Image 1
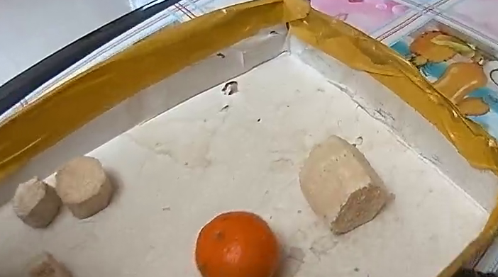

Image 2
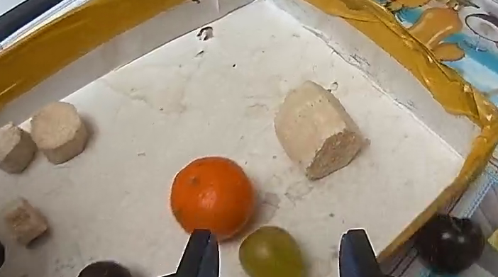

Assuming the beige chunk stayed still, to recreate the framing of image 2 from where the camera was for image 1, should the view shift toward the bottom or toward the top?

toward the bottom

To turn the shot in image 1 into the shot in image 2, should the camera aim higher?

no

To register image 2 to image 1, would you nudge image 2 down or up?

down

